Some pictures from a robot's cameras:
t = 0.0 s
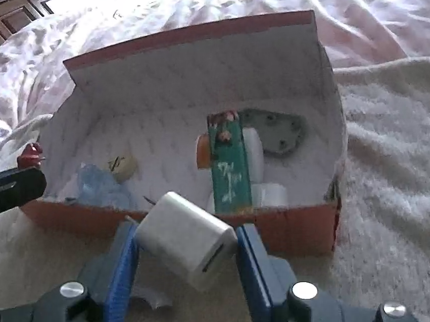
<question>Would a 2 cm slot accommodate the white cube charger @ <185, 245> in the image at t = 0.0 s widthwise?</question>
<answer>no</answer>
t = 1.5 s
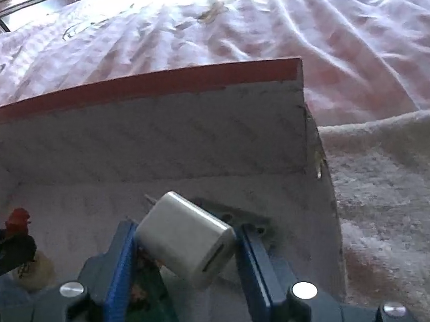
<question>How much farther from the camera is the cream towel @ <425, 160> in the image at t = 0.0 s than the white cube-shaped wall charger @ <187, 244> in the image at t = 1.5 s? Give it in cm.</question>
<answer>7.9 cm</answer>
